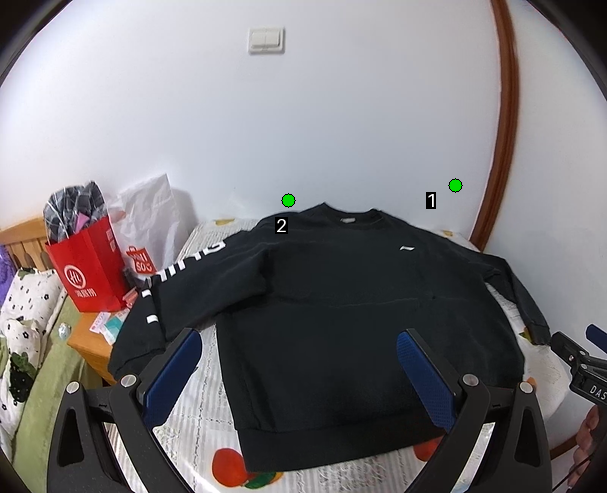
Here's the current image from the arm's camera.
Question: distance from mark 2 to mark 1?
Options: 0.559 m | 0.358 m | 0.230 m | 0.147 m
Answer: 0.559 m

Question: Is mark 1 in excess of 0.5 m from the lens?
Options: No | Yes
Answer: Yes

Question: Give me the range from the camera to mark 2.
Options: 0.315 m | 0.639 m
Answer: 0.639 m

